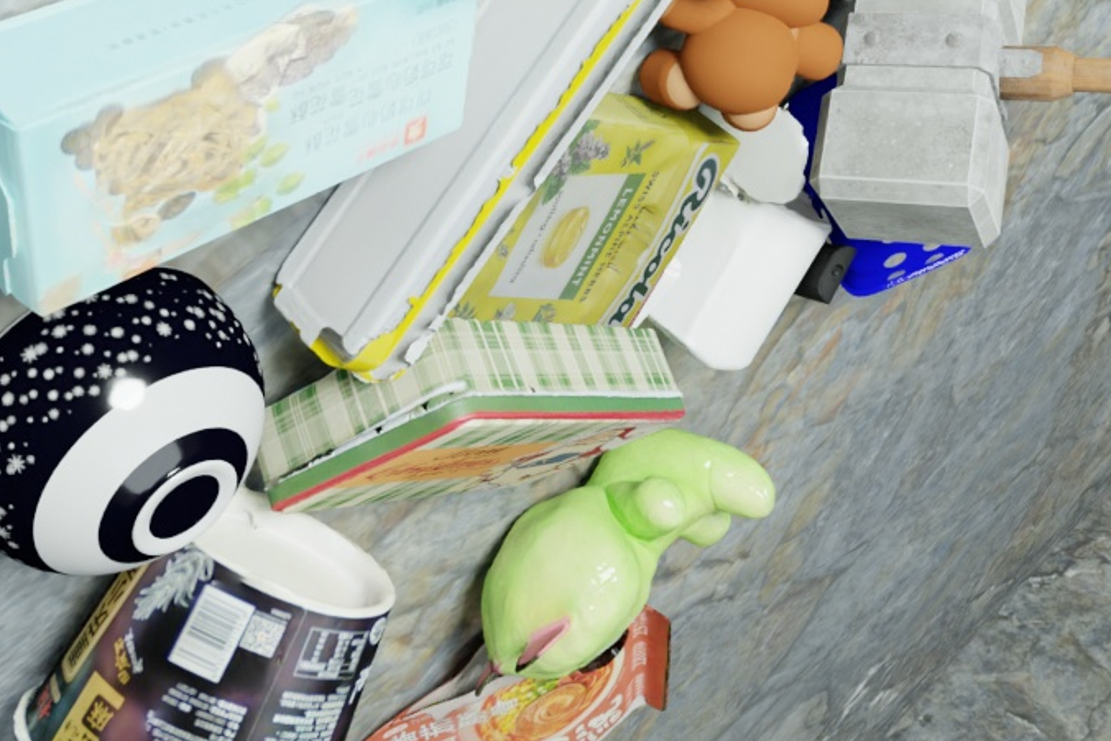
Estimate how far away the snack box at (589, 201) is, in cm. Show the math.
Edges: (453, 313), (736, 142)
True size ≈ 15.3 cm
Apparent size = √((736 − 453)² + (313 − 142)²) = 331 px
Focal length ≈ 1510 px
Depth = focal length × true size ÷ apparent size = 1510 × 15.3 ÷ 331 = 69.8 cm
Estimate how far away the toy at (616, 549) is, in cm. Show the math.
Edges: (491, 667), (743, 451)
True size ≈ 20.1 cm
Apparent size = √((743 − 491)² + (667 − 451)²) = 332 px
Depth = focal length × true size ÷ apparent size = 1510 × 20.1 ÷ 332 = 91.4 cm
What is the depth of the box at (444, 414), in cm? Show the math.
Edges: (258, 452), (679, 390)
True size ≈ 19.7 cm
Apparent size = √((679 − 258)² + (452 − 390)²) = 426 px
Depth = focal length × true size ÷ apparent size = 1510 × 19.7 ÷ 426 = 69.8 cm
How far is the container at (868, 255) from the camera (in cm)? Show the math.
Edges: (787, 100), (923, 275)
True size ≈ 12.8 cm
Apparent size = √((923 − 787)² + (275 − 100)²) = 222 px
Depth = focal length × true size ÷ apparent size = 1510 × 12.8 ÷ 222 = 87.1 cm
